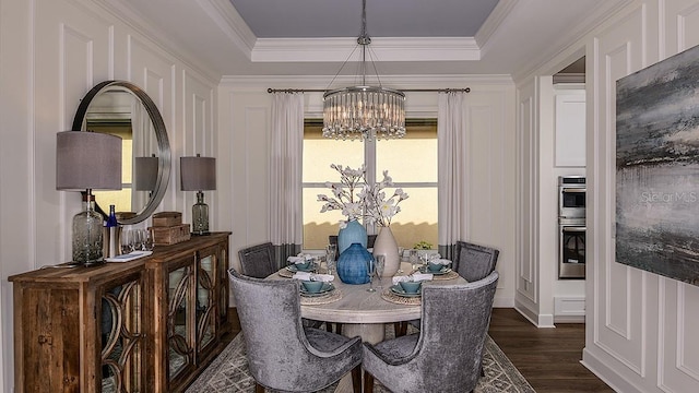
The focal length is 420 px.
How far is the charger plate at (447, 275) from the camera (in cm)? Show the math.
Endpoints: (432, 278), (457, 273)
True size ≈ 17.1 cm
Apparent size = √((457 − 432)² + (278 − 273)²) = 25 px
Depth = focal length × true size ÷ apparent size = 420 × 17.1 ÷ 25 = 287.3 cm
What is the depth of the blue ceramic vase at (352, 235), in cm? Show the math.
Endpoints: (357, 220), (339, 254)
True size ≈ 25.8 cm
Apparent size = √((357 − 339)² + (254 − 220)²) = 38 px
Depth = focal length × true size ÷ apparent size = 420 × 25.8 ÷ 38 = 285.2 cm
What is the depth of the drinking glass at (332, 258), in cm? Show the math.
Endpoints: (331, 244), (330, 274)
True size ≈ 21.3 cm
Apparent size = √((331 − 330)² + (274 − 244)²) = 30 px
Depth = focal length × true size ÷ apparent size = 420 × 21.3 ÷ 30 = 298.2 cm
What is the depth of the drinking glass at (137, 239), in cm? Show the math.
Endpoints: (137, 228), (138, 250)
True size ≈ 13.7 cm
Apparent size = √((138 − 137)² + (250 − 228)²) = 22 px
Depth = focal length × true size ÷ apparent size = 420 × 13.7 ÷ 22 = 261.5 cm
